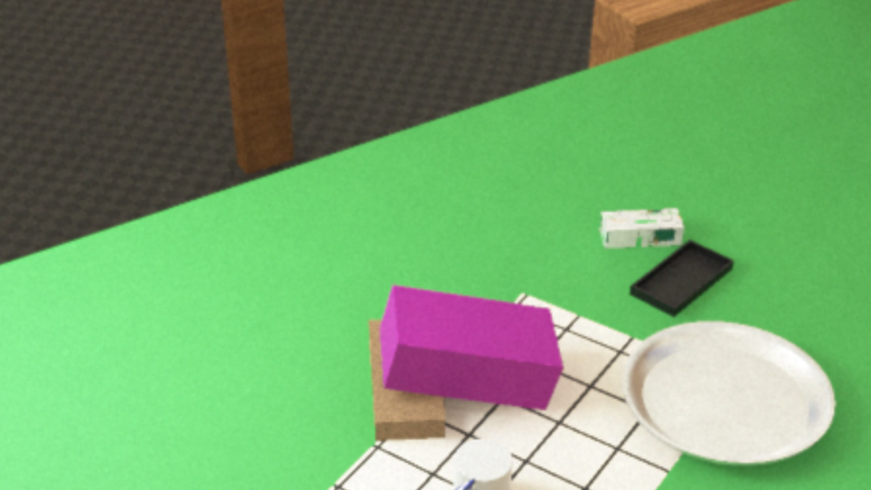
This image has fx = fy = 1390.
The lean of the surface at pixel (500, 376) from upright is 0°.
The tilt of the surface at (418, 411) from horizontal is 2°.
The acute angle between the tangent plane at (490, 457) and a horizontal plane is 0°.
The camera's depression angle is 37°.
